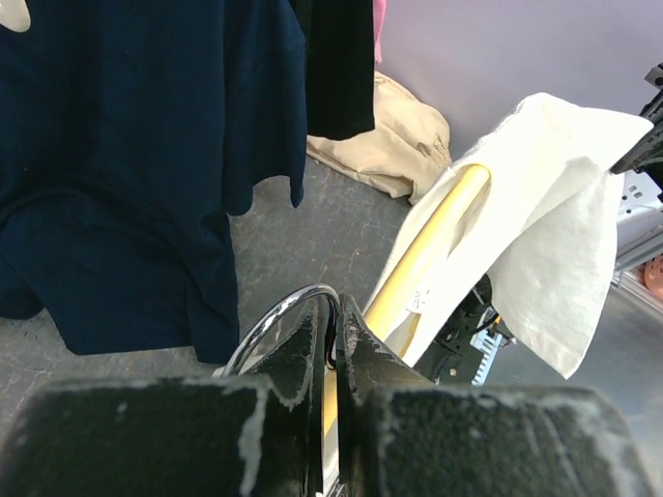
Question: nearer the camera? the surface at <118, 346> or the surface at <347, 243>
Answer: the surface at <118, 346>

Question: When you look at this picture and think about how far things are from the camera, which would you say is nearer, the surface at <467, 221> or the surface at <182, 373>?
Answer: the surface at <467, 221>

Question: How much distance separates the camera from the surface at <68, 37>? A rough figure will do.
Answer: 352 millimetres

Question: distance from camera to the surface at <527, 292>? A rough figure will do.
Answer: 321 millimetres

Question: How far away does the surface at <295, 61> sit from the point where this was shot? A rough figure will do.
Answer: 351 millimetres

